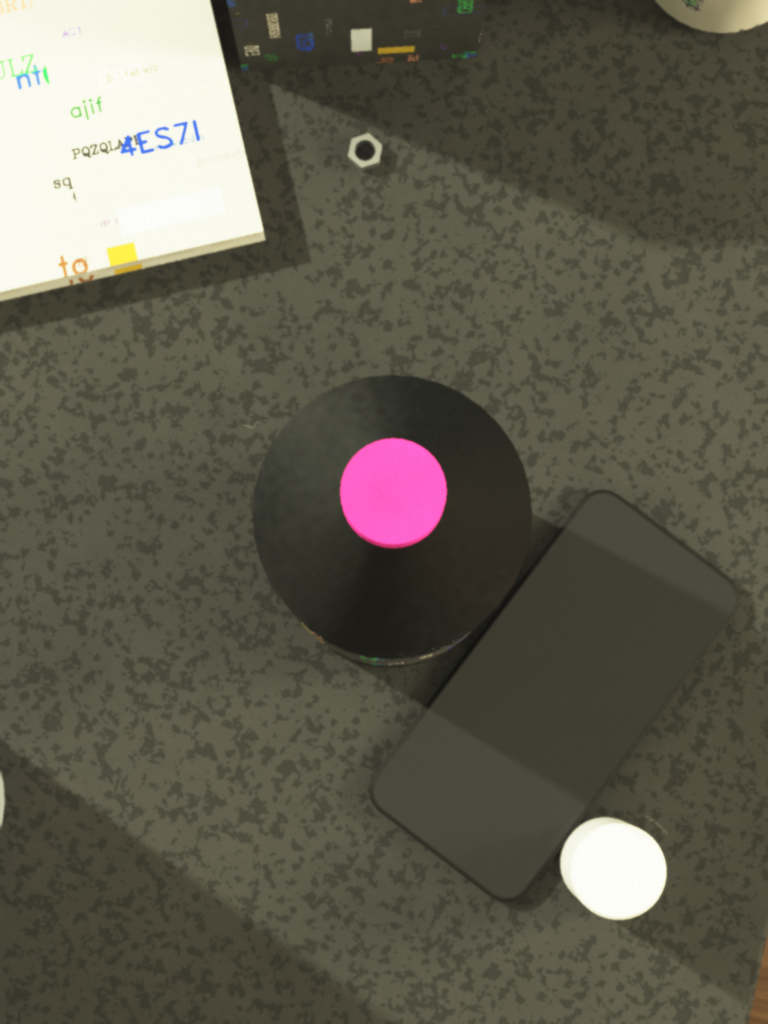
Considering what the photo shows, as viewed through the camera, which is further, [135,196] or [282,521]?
[135,196]

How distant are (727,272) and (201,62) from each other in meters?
0.232

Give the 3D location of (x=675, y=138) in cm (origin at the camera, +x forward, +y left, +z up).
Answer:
(101.9, -12.1, 15.5)

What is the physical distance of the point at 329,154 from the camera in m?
1.019

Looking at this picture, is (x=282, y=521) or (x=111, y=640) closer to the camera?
(x=282, y=521)

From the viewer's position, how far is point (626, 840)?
937mm

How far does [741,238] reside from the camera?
1.016 meters

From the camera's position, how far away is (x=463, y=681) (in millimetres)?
993

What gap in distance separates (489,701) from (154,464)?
16.8cm

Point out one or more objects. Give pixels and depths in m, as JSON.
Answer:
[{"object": "bottle", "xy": [392, 518], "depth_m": 0.694}]

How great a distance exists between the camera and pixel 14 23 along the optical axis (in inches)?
39.49

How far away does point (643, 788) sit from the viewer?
997mm

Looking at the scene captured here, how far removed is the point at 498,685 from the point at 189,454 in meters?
0.158

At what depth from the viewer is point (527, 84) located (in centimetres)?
102.1

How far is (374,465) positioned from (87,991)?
378mm

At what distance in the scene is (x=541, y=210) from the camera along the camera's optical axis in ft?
3.336

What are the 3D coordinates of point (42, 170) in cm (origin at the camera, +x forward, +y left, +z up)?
(99.8, 13.8, 13.8)
